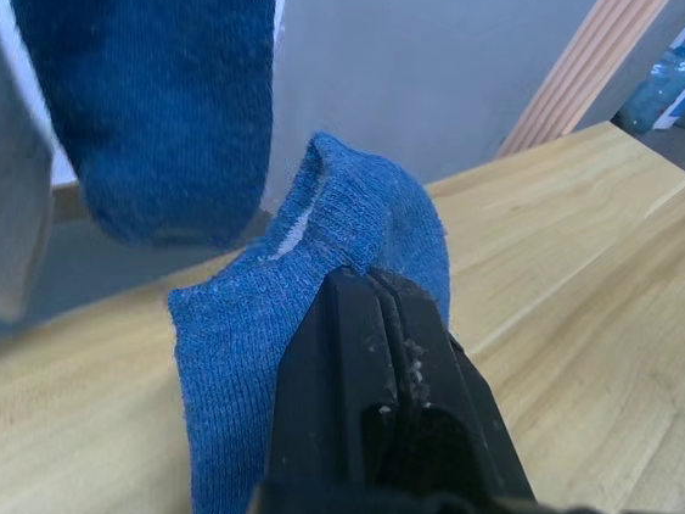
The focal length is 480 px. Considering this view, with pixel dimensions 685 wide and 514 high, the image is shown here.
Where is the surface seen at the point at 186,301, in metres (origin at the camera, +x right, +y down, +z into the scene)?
(-0.032, 0.009, 0.097)

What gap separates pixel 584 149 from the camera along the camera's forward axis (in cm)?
43.9

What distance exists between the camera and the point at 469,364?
0.245 feet

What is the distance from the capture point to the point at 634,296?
0.970 ft

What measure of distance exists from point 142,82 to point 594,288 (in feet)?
0.91

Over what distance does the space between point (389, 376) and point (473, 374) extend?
15 millimetres

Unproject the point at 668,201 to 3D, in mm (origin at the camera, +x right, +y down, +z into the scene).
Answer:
(256, -43, 384)

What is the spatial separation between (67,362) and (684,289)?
1.129 feet

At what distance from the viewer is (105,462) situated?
0.534 ft

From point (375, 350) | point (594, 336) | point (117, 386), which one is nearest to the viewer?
point (375, 350)

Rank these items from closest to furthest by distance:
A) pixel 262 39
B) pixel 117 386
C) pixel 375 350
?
pixel 375 350 < pixel 262 39 < pixel 117 386

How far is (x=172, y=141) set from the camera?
14.2cm

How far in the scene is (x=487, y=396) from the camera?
0.232ft

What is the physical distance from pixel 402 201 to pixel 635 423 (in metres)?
0.19

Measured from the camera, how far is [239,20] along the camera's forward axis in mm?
125

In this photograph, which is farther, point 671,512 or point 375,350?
point 671,512

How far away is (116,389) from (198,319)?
112 millimetres

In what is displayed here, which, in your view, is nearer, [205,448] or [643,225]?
[205,448]

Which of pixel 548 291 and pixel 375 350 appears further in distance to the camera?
pixel 548 291

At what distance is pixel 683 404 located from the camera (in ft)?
0.79

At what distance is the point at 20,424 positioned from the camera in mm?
164

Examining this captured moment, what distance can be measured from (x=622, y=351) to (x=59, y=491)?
0.27 m

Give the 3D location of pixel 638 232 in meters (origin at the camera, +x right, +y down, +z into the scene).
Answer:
(0.209, -0.018, 0.346)
